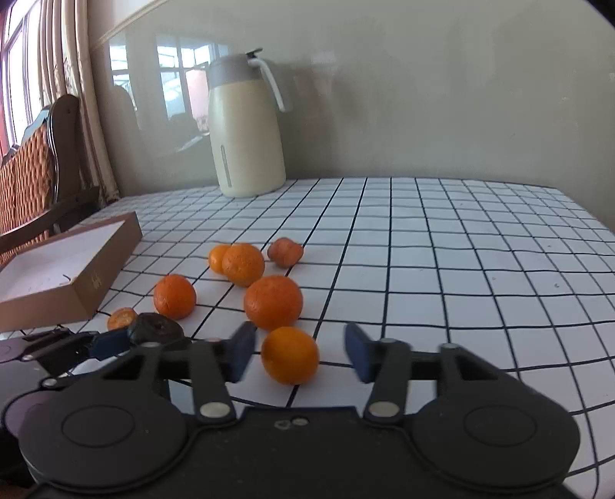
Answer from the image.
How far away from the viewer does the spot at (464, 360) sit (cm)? 7.7 centimetres
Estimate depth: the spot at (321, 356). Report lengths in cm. 18.3 centimetres
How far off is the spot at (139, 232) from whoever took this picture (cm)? 40.6 centimetres
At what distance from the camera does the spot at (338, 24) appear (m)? 0.417 metres
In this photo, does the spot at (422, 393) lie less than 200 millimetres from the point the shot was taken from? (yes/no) yes
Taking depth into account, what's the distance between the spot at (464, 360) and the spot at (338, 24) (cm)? 60.2 centimetres
